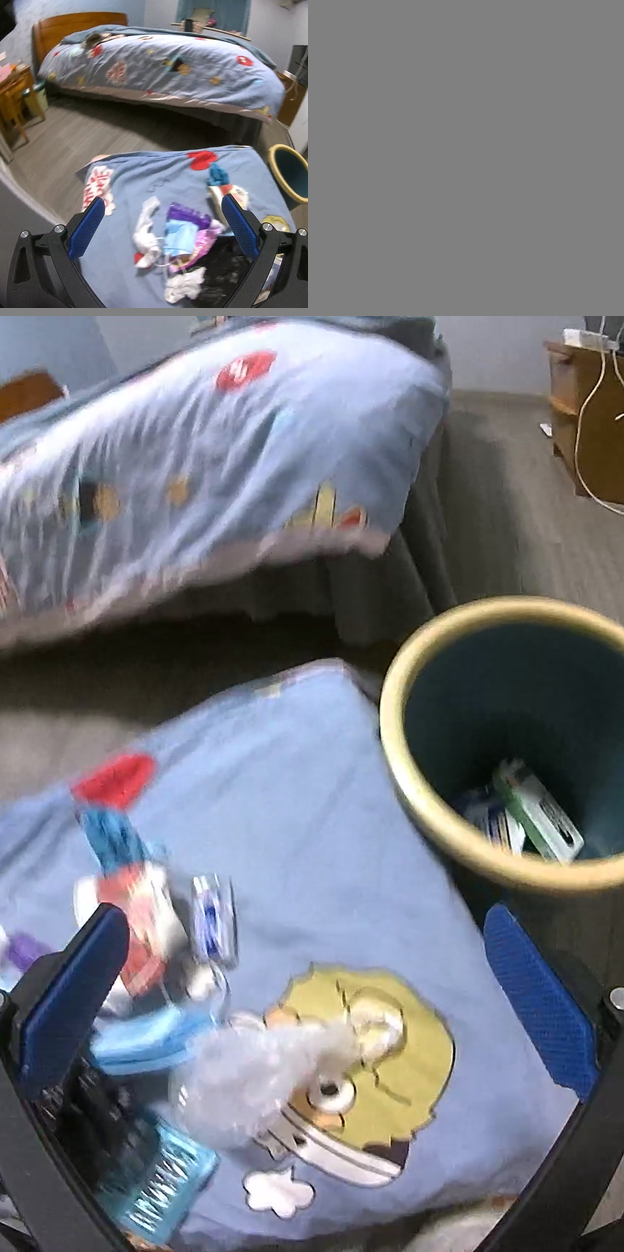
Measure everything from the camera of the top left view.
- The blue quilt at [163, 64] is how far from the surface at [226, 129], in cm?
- ~43.2 centimetres
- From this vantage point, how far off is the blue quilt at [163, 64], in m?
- ~0.594 metres
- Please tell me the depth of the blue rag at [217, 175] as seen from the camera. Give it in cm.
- ~30.9 centimetres
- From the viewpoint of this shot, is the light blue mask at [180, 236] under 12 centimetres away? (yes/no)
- no
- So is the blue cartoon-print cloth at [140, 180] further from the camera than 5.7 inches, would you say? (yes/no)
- yes
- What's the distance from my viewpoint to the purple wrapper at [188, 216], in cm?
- ~25.2 centimetres
